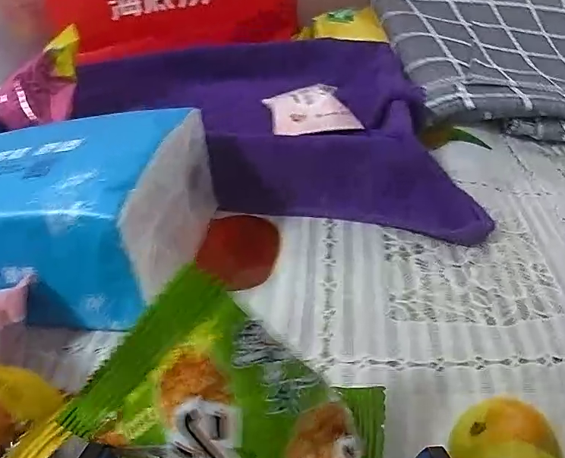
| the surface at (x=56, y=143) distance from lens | 18.2 centimetres |
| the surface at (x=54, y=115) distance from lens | 31.2 centimetres |
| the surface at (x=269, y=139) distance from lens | 21.5 centimetres |
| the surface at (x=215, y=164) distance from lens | 22.3 centimetres |
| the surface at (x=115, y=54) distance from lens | 40.8 centimetres |
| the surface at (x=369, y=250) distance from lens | 20.0 centimetres |
